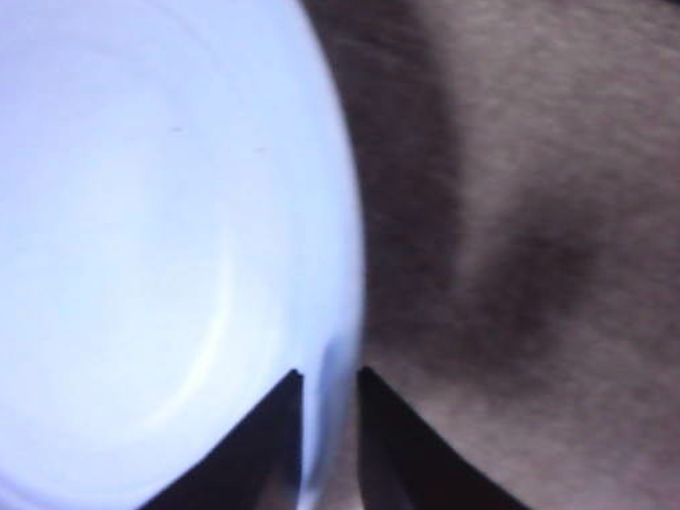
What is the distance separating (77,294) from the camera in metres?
0.153

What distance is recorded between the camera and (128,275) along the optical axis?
0.484ft

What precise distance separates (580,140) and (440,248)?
0.112ft

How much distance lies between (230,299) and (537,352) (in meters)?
0.068

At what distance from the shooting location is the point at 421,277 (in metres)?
0.130

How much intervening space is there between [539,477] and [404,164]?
70 mm

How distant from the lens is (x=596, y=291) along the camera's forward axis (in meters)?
0.117

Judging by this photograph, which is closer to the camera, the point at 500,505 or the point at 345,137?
the point at 500,505

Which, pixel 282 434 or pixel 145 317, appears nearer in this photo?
pixel 282 434

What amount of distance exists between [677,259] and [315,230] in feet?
0.231

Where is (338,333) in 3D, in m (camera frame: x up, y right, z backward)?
(-0.017, 0.000, -0.131)

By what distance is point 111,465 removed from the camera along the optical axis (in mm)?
153

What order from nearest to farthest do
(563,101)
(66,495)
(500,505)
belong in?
1. (500,505)
2. (563,101)
3. (66,495)

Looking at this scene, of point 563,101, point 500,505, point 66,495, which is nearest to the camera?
point 500,505

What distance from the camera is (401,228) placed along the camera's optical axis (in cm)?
13.1

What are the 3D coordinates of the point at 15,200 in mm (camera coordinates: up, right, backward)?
(14, -84, -156)

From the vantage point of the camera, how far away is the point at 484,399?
0.128 metres

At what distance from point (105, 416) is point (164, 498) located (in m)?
0.087

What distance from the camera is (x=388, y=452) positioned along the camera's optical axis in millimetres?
86

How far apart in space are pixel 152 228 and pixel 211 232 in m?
0.016

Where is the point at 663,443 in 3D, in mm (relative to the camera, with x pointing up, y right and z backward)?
(-35, 60, -116)

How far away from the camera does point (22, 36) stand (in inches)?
5.90

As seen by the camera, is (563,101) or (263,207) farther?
(263,207)
